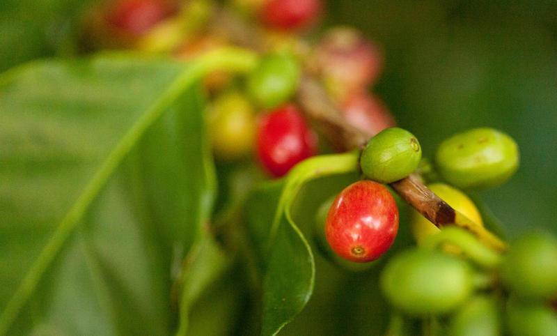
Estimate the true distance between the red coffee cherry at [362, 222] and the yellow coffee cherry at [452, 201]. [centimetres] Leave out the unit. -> 2.1
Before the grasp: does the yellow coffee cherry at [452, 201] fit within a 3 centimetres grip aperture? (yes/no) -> yes
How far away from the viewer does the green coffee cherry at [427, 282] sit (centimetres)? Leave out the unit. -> 13.7
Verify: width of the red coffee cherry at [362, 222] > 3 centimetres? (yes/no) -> no
